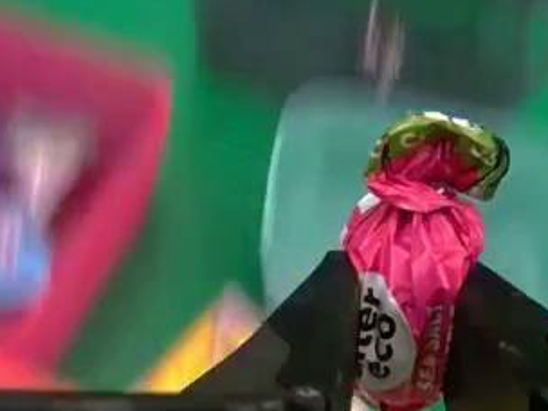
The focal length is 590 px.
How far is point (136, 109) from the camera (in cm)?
24.8
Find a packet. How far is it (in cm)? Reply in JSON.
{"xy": [411, 237], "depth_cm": 9.1}
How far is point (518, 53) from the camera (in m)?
0.354
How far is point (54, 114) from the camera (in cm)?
26.4
